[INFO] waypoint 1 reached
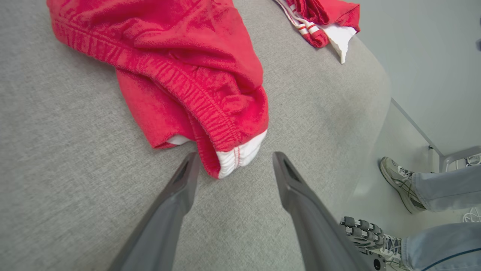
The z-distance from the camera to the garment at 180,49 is 11.8 centimetres.
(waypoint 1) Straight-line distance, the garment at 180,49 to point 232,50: 3.4 centimetres.
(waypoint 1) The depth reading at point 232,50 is 12.1 centimetres.
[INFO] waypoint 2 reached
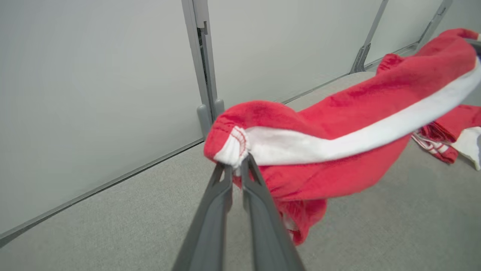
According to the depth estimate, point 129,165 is 51.7 centimetres from the camera.
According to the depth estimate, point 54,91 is 31.3 centimetres from the camera.
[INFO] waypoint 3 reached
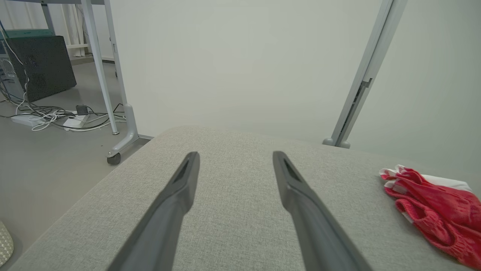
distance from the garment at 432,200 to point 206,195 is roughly 31.8 centimetres
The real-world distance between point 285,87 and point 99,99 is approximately 166.5 centimetres.
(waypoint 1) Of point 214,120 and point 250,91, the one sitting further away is point 250,91.
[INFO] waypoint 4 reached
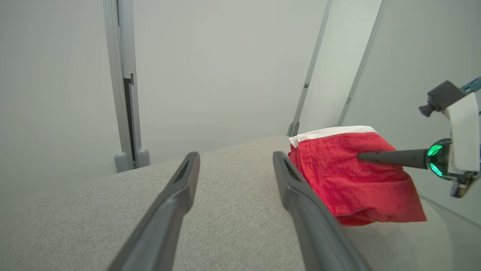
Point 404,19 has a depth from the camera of 83.2 centimetres.
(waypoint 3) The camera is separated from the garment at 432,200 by 24.1 centimetres.
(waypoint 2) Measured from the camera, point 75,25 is 27.7 centimetres away.
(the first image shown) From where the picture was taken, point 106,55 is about 11.9 centimetres away.
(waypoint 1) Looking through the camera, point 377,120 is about 29.7 centimetres away.
